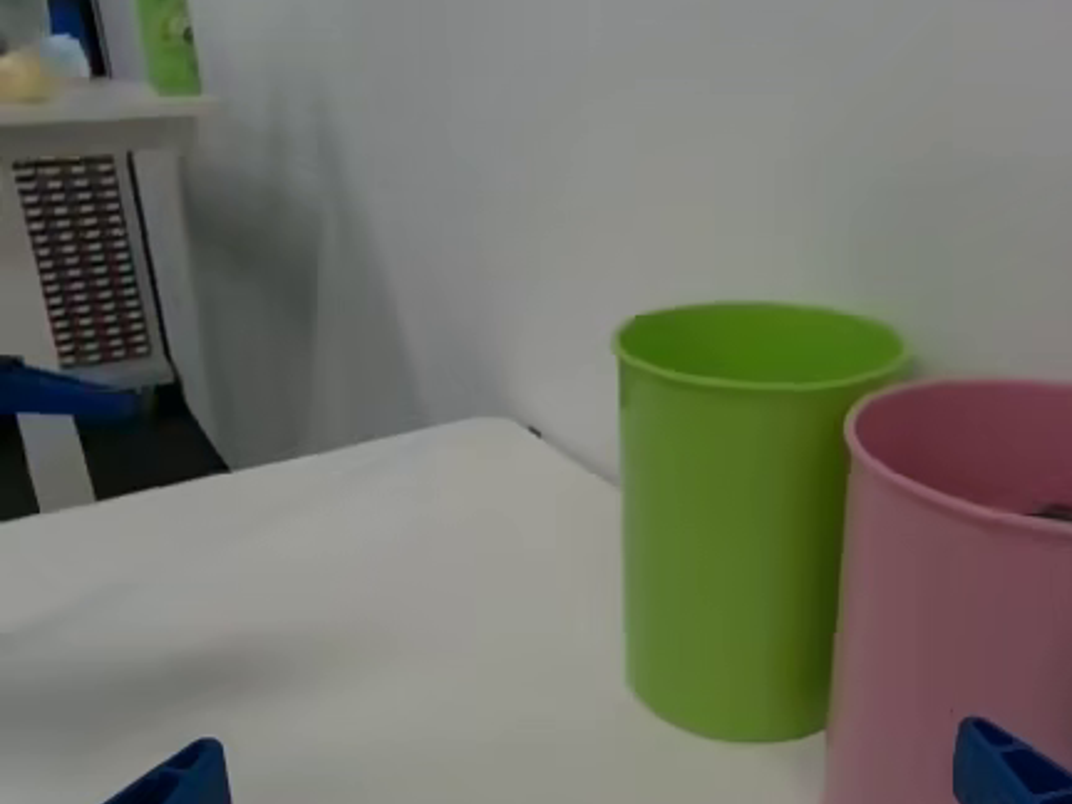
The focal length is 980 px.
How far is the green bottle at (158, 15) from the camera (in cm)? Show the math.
True size ≈ 6.8 cm
Edges: (138, 19), (189, 11)
Size in the image = √((189 - 138)² + (19 - 11)²) = 52 px
Depth = focal length × true size / size in the image = 980 × 6.8 / 52 = 128.2 cm
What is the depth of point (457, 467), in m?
0.937
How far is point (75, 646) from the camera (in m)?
0.665
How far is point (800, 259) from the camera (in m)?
0.641
